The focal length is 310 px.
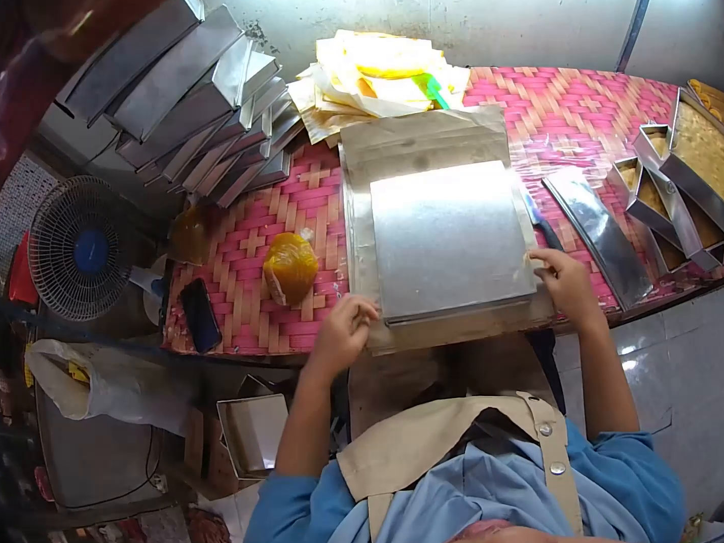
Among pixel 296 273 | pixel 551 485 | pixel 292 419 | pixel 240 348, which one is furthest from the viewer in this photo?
pixel 240 348

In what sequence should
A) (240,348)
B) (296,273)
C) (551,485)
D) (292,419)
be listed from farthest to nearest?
(240,348) > (296,273) > (292,419) > (551,485)

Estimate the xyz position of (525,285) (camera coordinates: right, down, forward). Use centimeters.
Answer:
(22.6, 2.2, 38.9)

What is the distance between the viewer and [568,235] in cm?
43.9

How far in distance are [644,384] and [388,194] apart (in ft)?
4.230

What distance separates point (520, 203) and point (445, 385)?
35.5 cm

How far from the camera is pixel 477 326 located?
44.1 centimetres

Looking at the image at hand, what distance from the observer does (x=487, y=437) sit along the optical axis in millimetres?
252

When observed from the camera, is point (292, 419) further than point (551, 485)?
Yes

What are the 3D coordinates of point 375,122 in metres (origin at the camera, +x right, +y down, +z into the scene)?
(0.019, -0.267, 0.514)

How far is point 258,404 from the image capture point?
787mm

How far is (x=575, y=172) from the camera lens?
0.467 metres

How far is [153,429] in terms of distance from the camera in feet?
3.605

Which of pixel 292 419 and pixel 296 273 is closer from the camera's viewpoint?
pixel 292 419

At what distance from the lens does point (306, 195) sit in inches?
23.59

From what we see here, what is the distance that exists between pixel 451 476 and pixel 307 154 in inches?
24.42

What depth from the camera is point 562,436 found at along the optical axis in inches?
8.84

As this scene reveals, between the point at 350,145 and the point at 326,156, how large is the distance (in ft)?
0.322

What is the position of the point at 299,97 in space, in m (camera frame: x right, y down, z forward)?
(-0.137, -0.351, 0.556)

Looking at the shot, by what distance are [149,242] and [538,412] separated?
1.502 metres

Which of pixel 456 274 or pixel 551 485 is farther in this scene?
pixel 456 274

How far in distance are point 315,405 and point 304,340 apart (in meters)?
0.143

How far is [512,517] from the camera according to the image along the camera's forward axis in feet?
0.459
